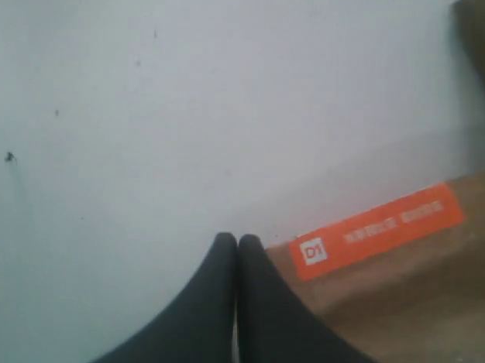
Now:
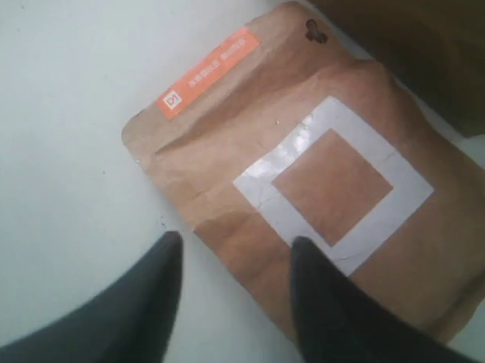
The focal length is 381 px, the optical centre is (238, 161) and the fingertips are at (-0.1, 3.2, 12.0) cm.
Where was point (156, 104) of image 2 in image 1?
[289, 248]
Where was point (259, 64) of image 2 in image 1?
[453, 254]
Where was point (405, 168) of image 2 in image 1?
out of view
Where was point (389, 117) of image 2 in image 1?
out of view
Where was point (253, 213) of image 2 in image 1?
out of view
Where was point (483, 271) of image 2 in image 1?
out of view
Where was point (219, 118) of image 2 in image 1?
[369, 311]
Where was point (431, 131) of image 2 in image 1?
out of view
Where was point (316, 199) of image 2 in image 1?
out of view
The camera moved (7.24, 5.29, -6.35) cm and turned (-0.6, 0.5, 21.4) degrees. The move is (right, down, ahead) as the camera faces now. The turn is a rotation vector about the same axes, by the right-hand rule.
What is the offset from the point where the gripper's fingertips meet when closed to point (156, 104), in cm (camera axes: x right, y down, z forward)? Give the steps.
Match in image 1: (289, 248)
Lens distortion: small
With the camera's turn undone = (289, 248) rotated by (0.6, -0.5, -21.4) degrees = (313, 220)
Parallax in x = 313 - 156 = 157 px
Pixels from centre = 313 - 238 = 75 px
Depth = (focal length × move right - pixels from centre × move ahead) / parallax = (381 × 7.24 - 75 × (-6.35)) / 157 = (2758.44 - (-476.25)) / 157 = 3234.69 / 157 = 20.6 cm
Right of the camera = (x - centre x) × depth / focal length = (156 - 238) × 20.6 / 381 = -4.4 cm
Down from the camera = (y - centre y) × depth / focal length = (104 - 161) × 20.6 / 381 = -3.1 cm
From the fingertips = (right, down, depth) - fingertips = (-4.4, -3.1, 20.6) - (-0.1, 3.2, 12.0) = (-4.3, -6.3, 8.6) cm
Between the fingers? no
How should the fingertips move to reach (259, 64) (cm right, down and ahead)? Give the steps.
Match in image 1: (453, 254)
Lens distortion: small
With the camera's turn undone = (453, 254) rotated by (0.6, -0.5, -21.4) degrees = (467, 166)
Parallax in x = 467 - 259 = 208 px
Pixels from centre = 467 - 238 = 229 px
Depth = (focal length × move right - pixels from centre × move ahead) / parallax = (381 × 7.24 - 229 × (-6.35)) / 208 = (2758.44 - (-1454.15)) / 208 = 4212.59 / 208 = 20.3 cm
Right of the camera = (x - centre x) × depth / focal length = (259 - 238) × 20.3 / 381 = 1.1 cm
Down from the camera = (y - centre y) × depth / focal length = (64 - 161) × 20.3 / 381 = -5.2 cm
From the fingertips = (right, down, depth) - fingertips = (1.1, -5.2, 20.3) - (-0.1, 3.2, 12.0) = (1.2, -8.4, 8.3) cm
Between the fingers? no
